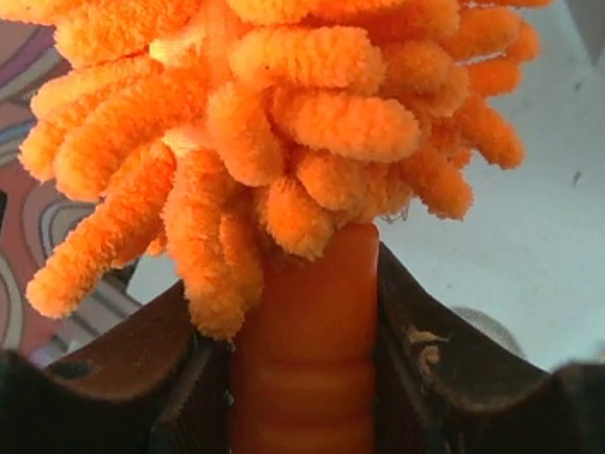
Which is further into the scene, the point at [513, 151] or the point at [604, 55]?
the point at [604, 55]
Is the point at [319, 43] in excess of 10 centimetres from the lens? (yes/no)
no
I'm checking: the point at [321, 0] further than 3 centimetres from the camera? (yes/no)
yes
